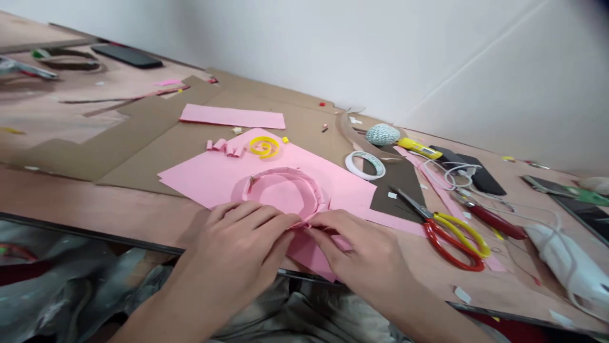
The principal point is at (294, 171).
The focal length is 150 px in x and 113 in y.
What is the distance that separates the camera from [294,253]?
193 mm

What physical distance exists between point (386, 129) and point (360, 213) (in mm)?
288

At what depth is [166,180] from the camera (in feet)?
0.706

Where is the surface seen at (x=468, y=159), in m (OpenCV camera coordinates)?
(0.545, -0.048, 0.472)

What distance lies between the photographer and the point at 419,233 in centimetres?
26.0

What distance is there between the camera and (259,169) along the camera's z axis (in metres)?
0.258

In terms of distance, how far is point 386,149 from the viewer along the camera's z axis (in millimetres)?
433

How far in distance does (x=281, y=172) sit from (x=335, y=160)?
13.5 centimetres

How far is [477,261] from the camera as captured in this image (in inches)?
9.67

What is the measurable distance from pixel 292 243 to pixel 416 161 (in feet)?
1.385

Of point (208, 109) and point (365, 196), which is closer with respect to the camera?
point (365, 196)

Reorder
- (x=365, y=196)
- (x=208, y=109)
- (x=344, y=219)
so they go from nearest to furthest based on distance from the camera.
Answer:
(x=344, y=219) < (x=365, y=196) < (x=208, y=109)

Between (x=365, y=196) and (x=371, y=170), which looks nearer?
(x=365, y=196)

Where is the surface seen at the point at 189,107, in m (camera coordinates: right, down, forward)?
(-0.226, -0.180, 0.322)

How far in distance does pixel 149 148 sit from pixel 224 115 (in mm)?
160

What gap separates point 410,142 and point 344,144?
223 millimetres

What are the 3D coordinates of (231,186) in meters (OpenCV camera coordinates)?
(-0.097, 0.031, 0.230)

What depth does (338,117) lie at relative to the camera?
441 mm

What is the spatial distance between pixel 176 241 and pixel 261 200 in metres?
0.113

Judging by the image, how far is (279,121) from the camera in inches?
13.91

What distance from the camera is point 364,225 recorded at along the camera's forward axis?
0.502ft

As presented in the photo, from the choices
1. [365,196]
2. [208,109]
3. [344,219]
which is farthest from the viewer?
[208,109]

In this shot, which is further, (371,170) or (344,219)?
(371,170)
